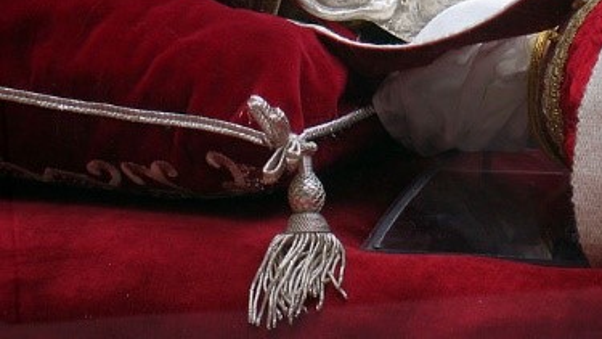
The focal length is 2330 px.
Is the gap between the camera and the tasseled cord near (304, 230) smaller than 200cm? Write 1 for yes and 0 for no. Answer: 1
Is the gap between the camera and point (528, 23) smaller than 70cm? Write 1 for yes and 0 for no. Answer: 0
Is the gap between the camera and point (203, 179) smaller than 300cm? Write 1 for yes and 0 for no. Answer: 1
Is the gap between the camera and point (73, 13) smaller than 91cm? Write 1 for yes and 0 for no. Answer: 0
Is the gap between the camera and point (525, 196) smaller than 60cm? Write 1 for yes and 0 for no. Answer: 0
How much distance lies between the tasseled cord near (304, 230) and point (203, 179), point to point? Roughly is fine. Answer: 0.08m.
